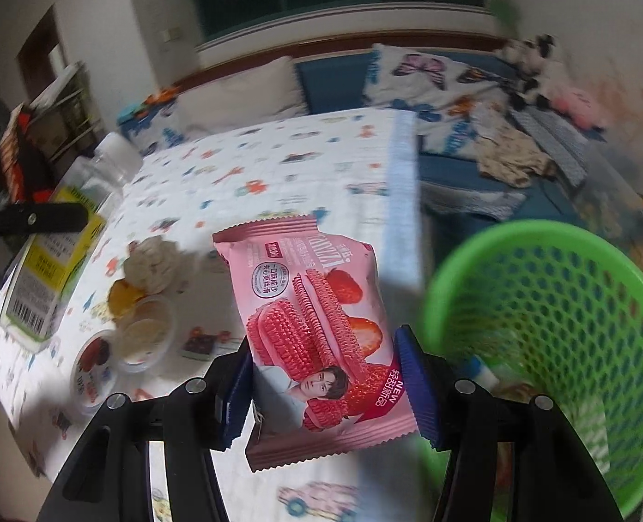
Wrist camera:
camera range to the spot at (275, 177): 35.9 cm
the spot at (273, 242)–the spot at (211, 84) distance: 129.5 cm
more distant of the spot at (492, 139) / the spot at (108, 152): the spot at (492, 139)
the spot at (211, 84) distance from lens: 104.2 cm
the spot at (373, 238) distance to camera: 24.5 cm
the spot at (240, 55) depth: 155.4 cm
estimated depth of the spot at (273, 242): 13.4 cm
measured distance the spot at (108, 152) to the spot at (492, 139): 102.4 cm
